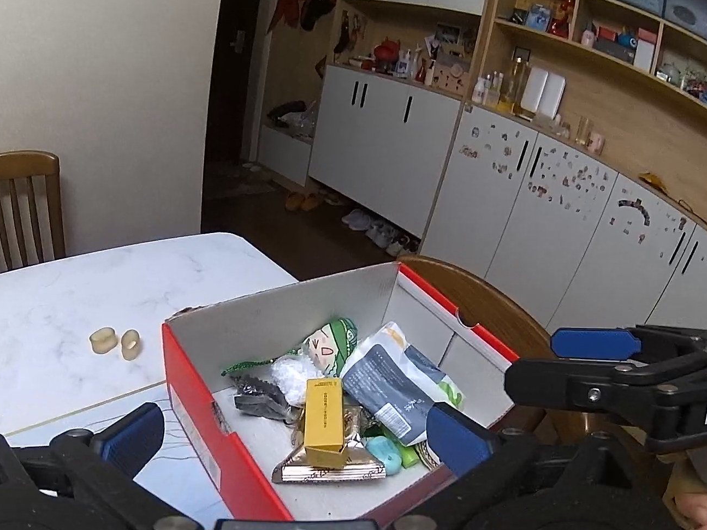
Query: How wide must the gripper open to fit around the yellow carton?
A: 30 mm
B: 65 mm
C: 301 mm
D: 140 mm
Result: A: 30 mm
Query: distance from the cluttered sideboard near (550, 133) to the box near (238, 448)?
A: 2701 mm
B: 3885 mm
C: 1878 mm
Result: C: 1878 mm
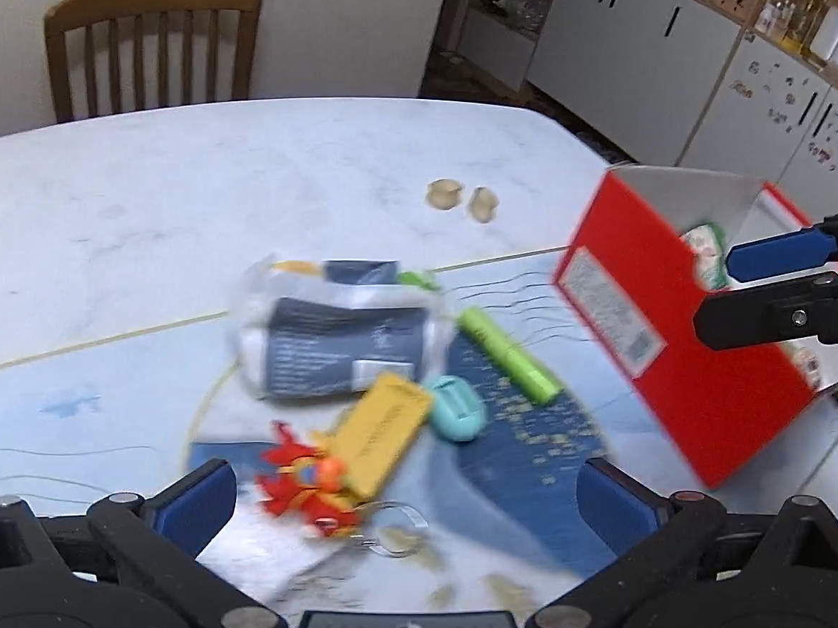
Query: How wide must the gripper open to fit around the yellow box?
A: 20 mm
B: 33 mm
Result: B: 33 mm
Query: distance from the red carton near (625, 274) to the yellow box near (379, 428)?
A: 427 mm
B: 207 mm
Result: B: 207 mm
